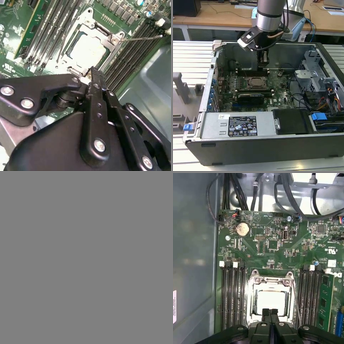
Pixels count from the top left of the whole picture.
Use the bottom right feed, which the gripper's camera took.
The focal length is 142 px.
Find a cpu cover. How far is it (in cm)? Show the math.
Position in the image: (271, 280)
Edges: (248, 297), (295, 298)
Apparent span = √((295 − 248)² + (298 − 297)²) = 47 px
Actual span ≈ 7.7 cm
Distance = focal length × actual span / apparent span = 142 × 7.7 / 47 = 23.3 cm
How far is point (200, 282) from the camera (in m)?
0.18
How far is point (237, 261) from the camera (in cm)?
21.9
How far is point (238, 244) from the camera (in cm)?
22.5
